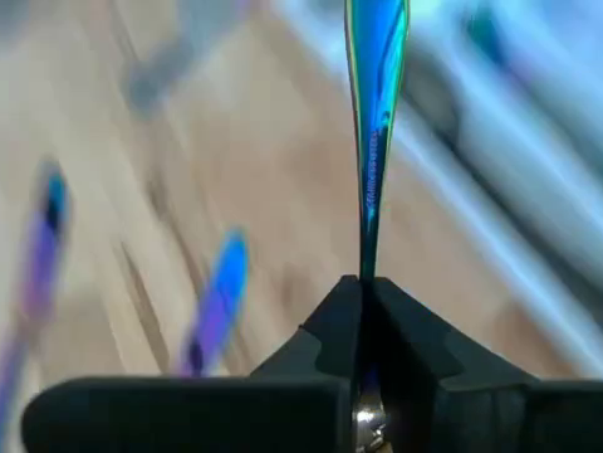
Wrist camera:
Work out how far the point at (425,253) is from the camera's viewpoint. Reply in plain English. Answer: Roughly 227 millimetres.
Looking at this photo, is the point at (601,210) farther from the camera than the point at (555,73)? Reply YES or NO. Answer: NO.
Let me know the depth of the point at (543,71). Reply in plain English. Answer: Its depth is about 250 millimetres.
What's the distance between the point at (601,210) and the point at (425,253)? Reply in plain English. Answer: About 97 millimetres, straight-line.
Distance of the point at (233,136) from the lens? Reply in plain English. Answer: That's 282 millimetres.
